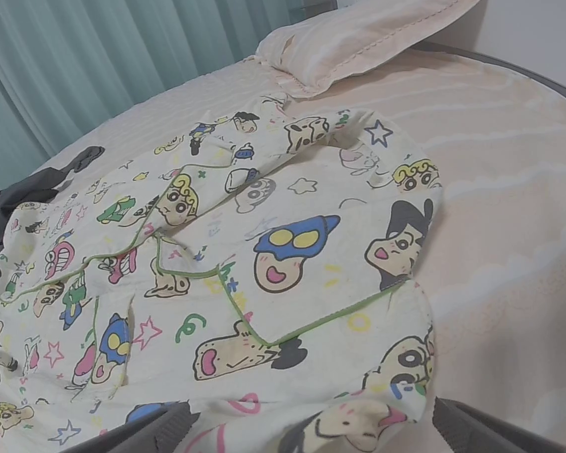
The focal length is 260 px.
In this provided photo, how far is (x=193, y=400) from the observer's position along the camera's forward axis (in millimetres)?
97

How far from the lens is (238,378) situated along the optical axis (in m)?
0.105

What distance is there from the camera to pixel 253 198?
0.219m

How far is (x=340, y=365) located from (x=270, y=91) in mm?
481

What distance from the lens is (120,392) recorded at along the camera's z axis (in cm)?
11.6

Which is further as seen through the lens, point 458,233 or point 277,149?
point 277,149

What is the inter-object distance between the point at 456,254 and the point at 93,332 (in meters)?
0.256

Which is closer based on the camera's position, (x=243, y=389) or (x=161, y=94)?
(x=243, y=389)

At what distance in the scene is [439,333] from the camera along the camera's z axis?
106 mm

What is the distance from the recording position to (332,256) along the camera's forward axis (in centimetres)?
12.9

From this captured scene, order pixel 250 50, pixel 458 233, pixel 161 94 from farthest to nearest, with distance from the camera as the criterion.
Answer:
pixel 250 50
pixel 161 94
pixel 458 233

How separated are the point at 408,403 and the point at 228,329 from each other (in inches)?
3.67

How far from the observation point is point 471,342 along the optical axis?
98 millimetres

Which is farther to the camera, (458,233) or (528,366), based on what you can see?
(458,233)

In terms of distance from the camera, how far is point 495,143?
0.211 metres

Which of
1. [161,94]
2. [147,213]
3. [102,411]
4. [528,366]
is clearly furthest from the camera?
[161,94]

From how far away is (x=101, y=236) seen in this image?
0.825 feet

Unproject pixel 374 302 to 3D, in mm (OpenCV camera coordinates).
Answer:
(45, 36, 117)

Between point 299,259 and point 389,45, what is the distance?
0.466 metres

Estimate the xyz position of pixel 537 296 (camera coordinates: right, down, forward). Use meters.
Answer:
(0.141, 0.032, 0.100)

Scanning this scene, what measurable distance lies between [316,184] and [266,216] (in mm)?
48

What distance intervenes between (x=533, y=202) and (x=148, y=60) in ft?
5.445

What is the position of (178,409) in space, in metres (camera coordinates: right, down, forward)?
(-0.038, 0.062, 0.073)
